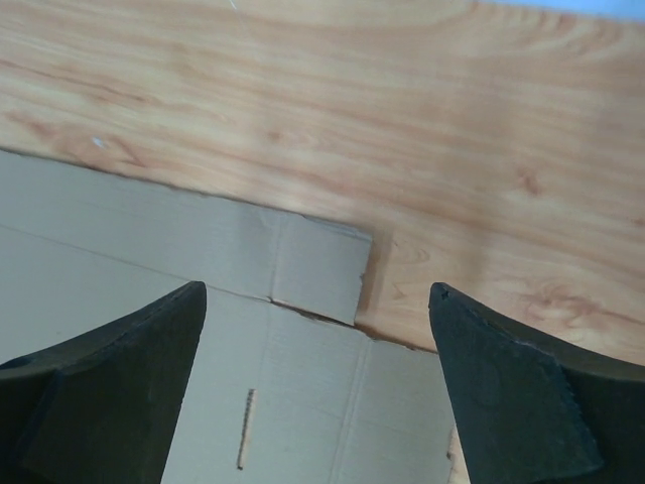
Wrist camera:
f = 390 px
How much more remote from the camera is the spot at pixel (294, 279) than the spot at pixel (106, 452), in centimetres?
~16.8 centimeters
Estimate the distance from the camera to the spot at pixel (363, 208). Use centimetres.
~23.5 centimeters
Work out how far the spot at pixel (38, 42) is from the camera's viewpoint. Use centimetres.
~29.0 centimeters
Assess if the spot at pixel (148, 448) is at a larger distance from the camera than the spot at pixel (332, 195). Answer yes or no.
no
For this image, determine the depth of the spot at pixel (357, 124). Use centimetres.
~23.3 centimeters
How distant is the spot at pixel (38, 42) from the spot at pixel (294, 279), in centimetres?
~26.3 centimeters
